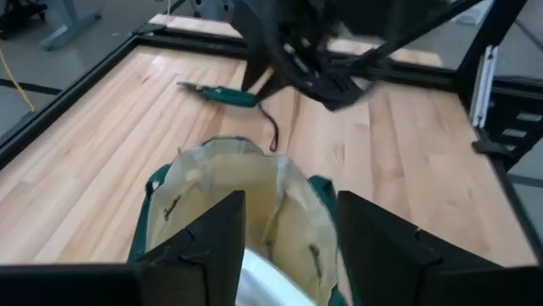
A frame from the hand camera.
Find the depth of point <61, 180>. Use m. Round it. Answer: 0.41 meters.
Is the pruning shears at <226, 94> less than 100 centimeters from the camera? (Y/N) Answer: Y.
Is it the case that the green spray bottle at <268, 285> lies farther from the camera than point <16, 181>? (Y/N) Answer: N.
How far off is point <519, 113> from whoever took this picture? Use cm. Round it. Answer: 66 centimeters.
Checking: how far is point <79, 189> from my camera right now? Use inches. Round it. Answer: 16 inches.
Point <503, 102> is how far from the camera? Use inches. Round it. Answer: 26 inches.
